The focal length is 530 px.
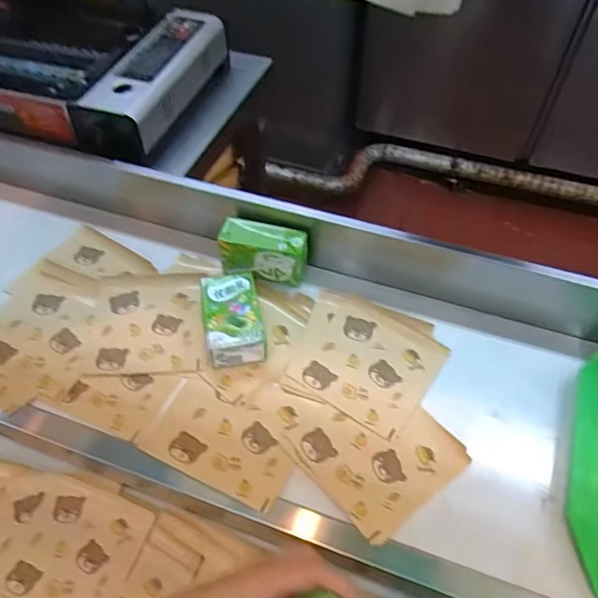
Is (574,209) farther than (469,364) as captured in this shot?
Yes

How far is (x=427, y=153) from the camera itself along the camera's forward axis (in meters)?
1.969

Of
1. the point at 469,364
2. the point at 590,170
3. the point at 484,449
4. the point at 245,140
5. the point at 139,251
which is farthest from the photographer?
the point at 590,170

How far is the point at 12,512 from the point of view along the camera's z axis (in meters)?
0.631

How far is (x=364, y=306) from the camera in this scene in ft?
2.186

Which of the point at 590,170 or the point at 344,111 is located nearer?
the point at 590,170

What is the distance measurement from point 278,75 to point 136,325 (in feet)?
4.441

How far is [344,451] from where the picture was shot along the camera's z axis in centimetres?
55.4

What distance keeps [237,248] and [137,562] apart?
0.389 metres

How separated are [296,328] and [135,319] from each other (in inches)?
8.00

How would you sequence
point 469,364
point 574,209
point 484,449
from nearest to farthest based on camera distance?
point 484,449
point 469,364
point 574,209

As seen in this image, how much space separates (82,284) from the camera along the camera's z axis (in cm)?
70.4

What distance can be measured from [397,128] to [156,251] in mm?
1488

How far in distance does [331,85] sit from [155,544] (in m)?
1.670

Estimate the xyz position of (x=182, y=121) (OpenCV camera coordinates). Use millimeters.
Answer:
(-186, -283, 847)

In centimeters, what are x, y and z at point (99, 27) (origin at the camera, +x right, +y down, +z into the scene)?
(-46.5, -63.3, 124.1)

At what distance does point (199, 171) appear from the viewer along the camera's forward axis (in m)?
0.827

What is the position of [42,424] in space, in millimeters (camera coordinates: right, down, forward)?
(-287, 140, 587)

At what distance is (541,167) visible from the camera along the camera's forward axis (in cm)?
178.0

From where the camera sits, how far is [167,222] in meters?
1.217

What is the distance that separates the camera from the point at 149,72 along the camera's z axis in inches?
30.76

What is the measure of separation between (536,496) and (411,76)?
1673 millimetres

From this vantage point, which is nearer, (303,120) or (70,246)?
(70,246)
